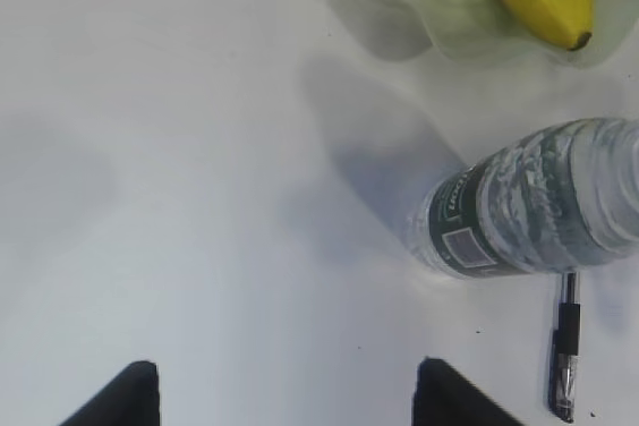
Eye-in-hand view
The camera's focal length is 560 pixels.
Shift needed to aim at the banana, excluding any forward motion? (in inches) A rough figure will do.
6 inches to the right; 3 inches up.

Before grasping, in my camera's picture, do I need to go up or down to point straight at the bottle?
Up.

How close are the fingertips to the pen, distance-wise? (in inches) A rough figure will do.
10 inches.

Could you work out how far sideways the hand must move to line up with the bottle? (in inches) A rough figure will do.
4 inches to the right.

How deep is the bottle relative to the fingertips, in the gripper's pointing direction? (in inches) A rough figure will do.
4 inches.

